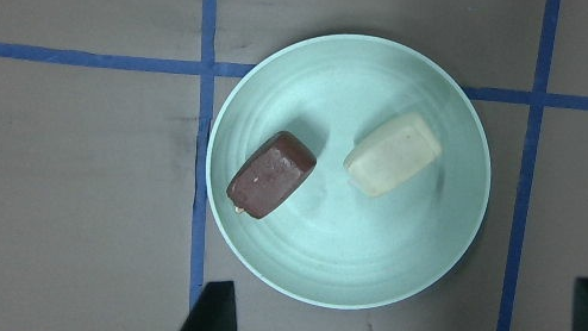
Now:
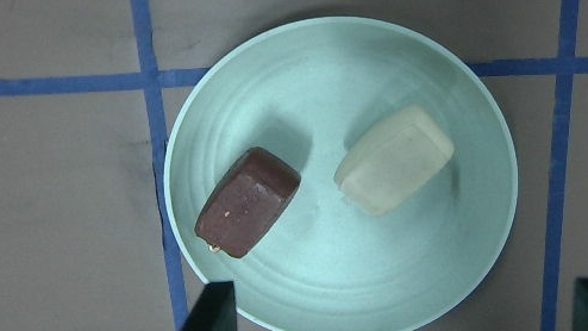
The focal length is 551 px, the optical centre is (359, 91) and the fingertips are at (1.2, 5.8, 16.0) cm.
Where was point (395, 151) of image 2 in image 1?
[395, 144]
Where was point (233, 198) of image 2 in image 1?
[263, 167]
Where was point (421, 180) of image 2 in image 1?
[413, 170]
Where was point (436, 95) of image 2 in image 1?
[432, 109]
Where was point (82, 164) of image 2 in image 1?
[140, 131]
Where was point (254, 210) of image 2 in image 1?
[278, 178]
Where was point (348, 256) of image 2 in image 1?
[344, 236]
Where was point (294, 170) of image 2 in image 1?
[312, 154]
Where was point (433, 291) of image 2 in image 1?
[411, 273]
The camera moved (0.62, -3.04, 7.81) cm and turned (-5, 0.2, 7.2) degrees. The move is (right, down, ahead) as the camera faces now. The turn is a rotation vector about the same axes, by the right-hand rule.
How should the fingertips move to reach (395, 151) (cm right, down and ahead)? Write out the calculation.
In image 1: (395, 144)
Lens distortion: small
Without the rotation = (395, 144) rotated by (5, -0.2, -7.2) degrees = (396, 91)
Shift in y = 91 - 151 = -60 px
Pixels from centre = 91 - 91 = 0 px
Depth = (focal length × move down - pixels from centre × move ahead) / shift = (551 × (-3.04) - 0 × 7.81) / (-60) = (-1675.04 - 0) / (-60) = -1675.04 / (-60) = 27.9 cm
Right of the camera = (x - centre x) × depth / focal length = (395 - 359) × 27.9 / 551 = 1.8 cm
Down from the camera = (y - centre y) × depth / focal length = (151 - 91) × 27.9 / 551 = 3.0 cm
Offset = (right, down, depth) - fingertips = (1.8, 3.0, 27.9) - (1.2, 5.8, 16.0) = (0.6, -2.8, 11.9) cm
If I closed now, would that point be between the fingertips? no
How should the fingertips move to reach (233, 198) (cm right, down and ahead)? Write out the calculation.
In image 1: (263, 167)
Lens distortion: small
Without the rotation = (263, 167) rotated by (5, -0.2, -7.2) degrees = (269, 130)
Shift in y = 130 - 198 = -68 px
Pixels from centre = 130 - 91 = 39 px
Depth = (focal length × move down - pixels from centre × move ahead) / shift = (551 × (-3.04) - 39 × 7.81) / (-68) = (-1675.04 - 304.59) / (-68) = -1979.63 / (-68) = 29.1 cm
Right of the camera = (x - centre x) × depth / focal length = (233 - 359) × 29.1 / 551 = -6.7 cm
Down from the camera = (y - centre y) × depth / focal length = (198 - 91) × 29.1 / 551 = 5.7 cm
Offset = (right, down, depth) - fingertips = (-6.7, 5.7, 29.1) - (1.2, 5.8, 16.0) = (-7.9, -0.1, 13.1) cm
If I closed now, would that point be between the fingertips? no
